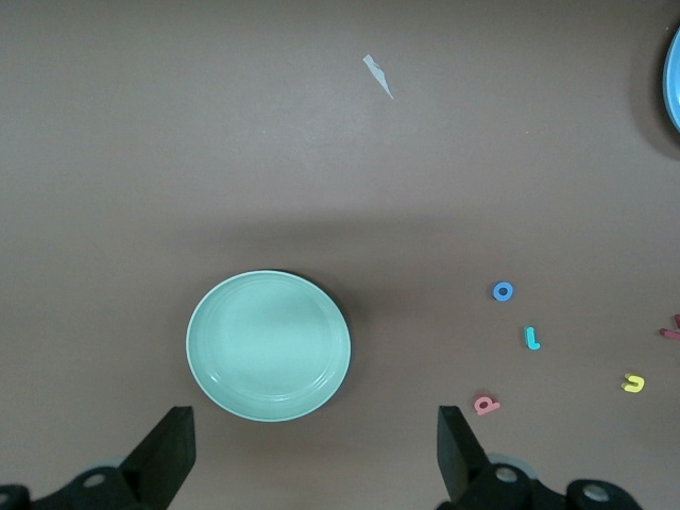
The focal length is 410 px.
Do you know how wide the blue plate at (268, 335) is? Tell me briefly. Best guess: 197 millimetres.
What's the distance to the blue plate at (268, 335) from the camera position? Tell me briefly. The camera is 513 millimetres from the blue plate at (268, 335).
